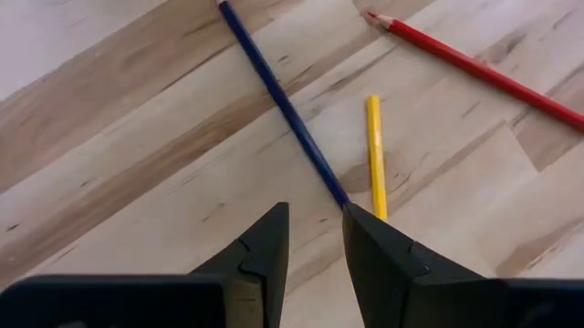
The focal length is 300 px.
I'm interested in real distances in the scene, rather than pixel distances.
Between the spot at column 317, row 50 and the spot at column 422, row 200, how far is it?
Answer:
0.117m.
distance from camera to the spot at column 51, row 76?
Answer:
0.171m.
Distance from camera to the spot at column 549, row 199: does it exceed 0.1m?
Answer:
Yes.
